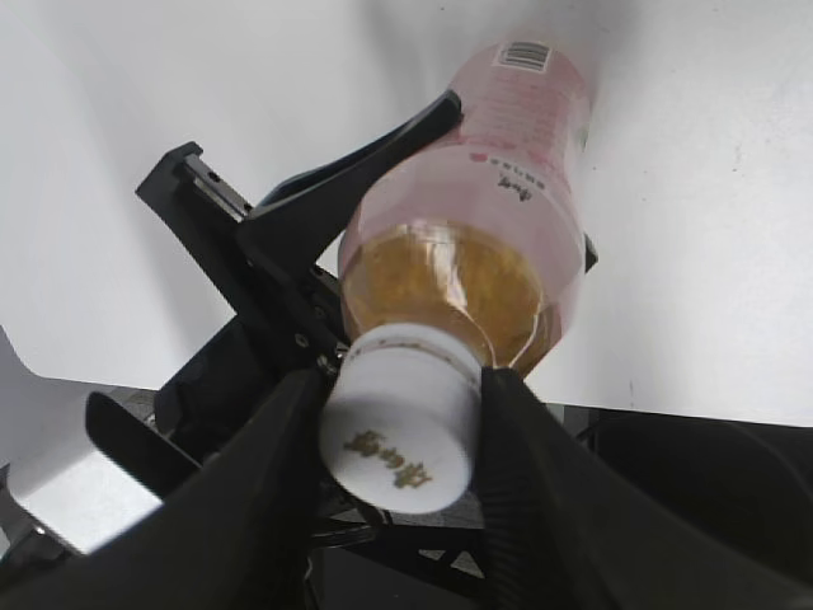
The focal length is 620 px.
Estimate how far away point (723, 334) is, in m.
0.305
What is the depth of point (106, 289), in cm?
50.3
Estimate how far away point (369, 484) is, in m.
0.109
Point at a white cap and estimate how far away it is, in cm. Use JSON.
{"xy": [399, 431], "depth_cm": 10.4}
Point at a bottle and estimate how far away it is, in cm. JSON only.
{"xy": [461, 253], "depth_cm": 13.1}
